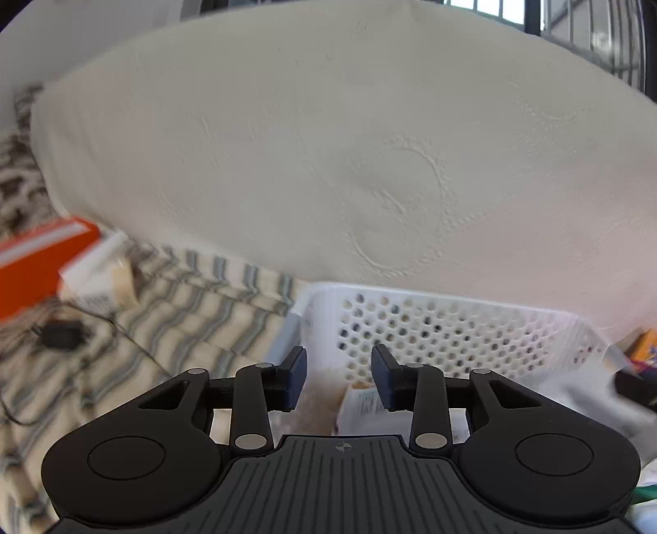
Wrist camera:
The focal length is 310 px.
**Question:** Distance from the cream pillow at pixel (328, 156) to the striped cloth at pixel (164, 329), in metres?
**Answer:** About 0.336m

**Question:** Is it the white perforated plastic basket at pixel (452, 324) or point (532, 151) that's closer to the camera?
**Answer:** The white perforated plastic basket at pixel (452, 324)

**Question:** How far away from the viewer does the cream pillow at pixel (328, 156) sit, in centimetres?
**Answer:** About 40.1cm

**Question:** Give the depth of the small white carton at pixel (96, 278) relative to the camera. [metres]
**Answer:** About 0.365m

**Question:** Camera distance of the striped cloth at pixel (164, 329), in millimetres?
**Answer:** About 376mm

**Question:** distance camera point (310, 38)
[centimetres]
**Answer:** About 35.0cm

